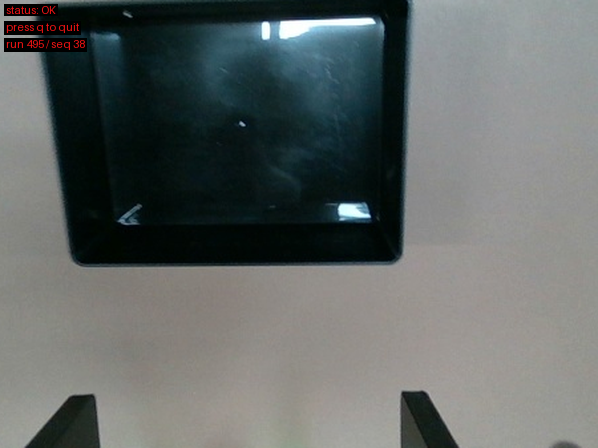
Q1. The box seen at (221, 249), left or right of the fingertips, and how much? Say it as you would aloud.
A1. left: fifty-one millimetres

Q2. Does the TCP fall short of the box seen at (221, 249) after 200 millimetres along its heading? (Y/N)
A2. Y

